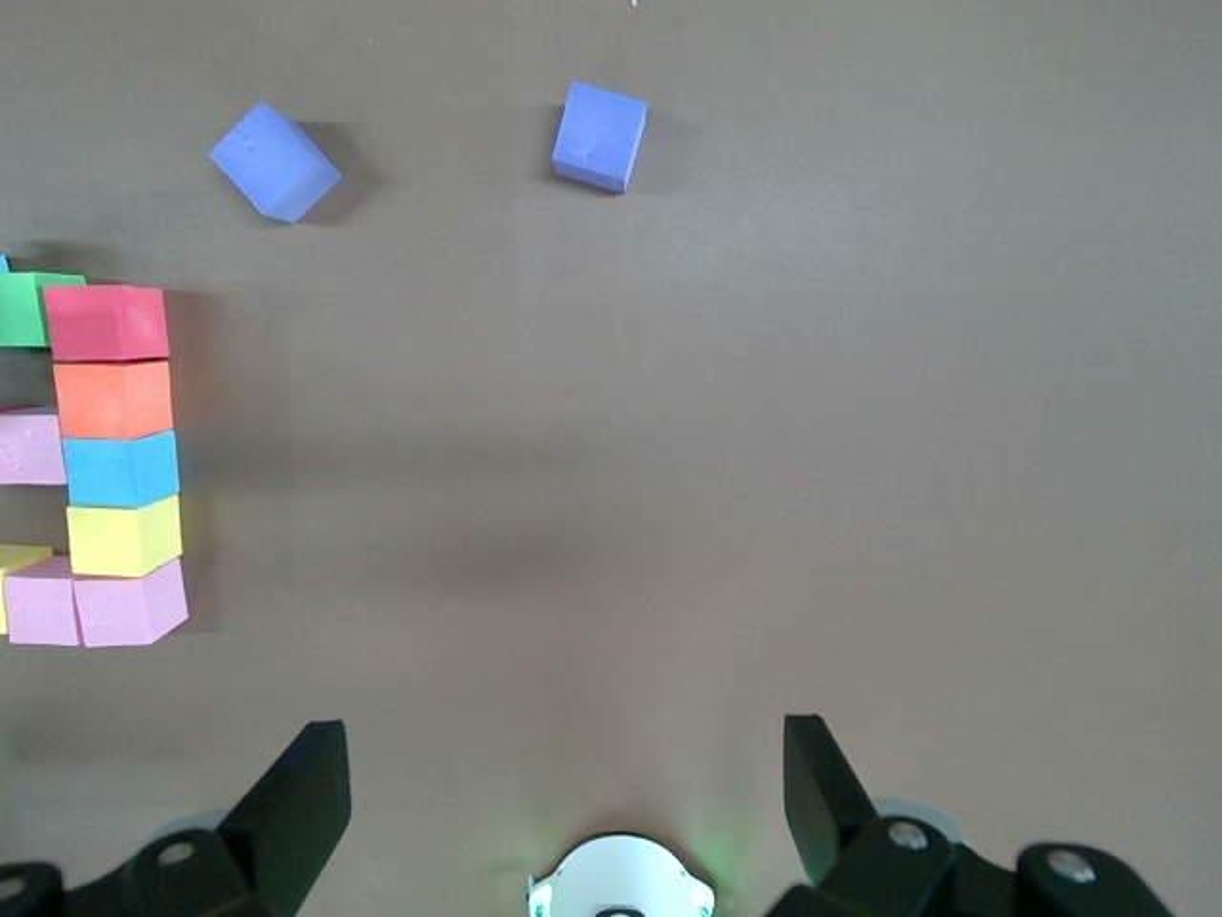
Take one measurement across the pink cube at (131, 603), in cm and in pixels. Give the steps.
Real size: about 5.8 cm
Opposite edges: (127, 580), (139, 644)
Size in the image = sqrt((139 - 127)^2 + (644 - 580)^2) = 65 px
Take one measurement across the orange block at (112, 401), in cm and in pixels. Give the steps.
Real size: about 6.2 cm
Opposite edges: (112, 364), (114, 439)
Size in the image = sqrt((114 - 112)^2 + (439 - 364)^2) = 75 px
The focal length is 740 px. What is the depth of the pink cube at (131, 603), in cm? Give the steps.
Depth = focal length * real size / size in the image = 740 * 5.8 / 65 = 66.0 cm
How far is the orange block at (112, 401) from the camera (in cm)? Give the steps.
Depth = focal length * real size / size in the image = 740 * 6.2 / 75 = 61.2 cm
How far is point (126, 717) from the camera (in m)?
0.731
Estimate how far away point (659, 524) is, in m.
0.685
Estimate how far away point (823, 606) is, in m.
0.698
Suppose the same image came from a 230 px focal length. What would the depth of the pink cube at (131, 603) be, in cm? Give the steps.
Depth = focal length * real size / size in the image = 230 * 5.8 / 65 = 20.5 cm
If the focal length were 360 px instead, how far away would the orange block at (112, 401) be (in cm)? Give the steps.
Depth = focal length * real size / size in the image = 360 * 6.2 / 75 = 29.8 cm
